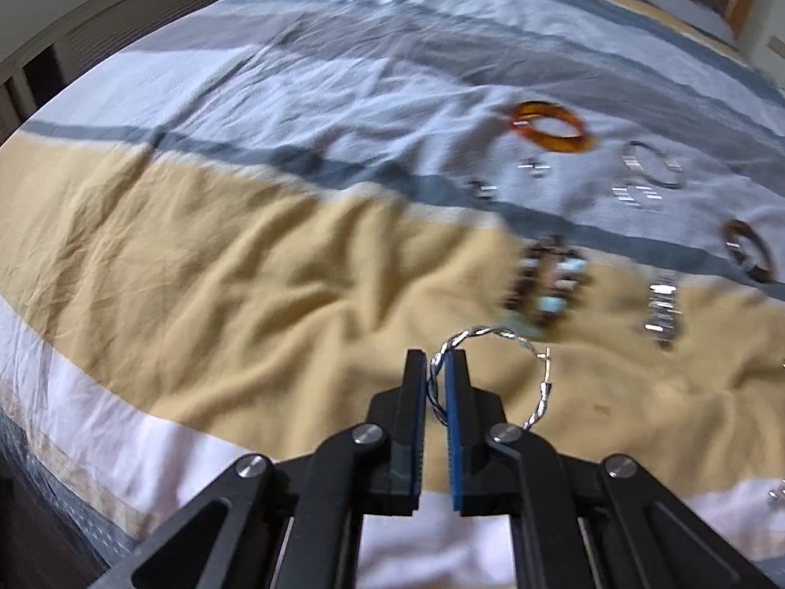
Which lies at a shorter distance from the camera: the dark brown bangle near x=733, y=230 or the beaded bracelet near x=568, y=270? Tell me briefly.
The beaded bracelet, by the look of it.
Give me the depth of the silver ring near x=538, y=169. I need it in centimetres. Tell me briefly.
I'd estimate 28.8 centimeters.
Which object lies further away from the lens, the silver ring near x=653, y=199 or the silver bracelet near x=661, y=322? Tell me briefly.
Looks like the silver ring.
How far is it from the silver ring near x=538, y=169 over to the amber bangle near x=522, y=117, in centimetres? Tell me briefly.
It comes to 7.7 centimeters.
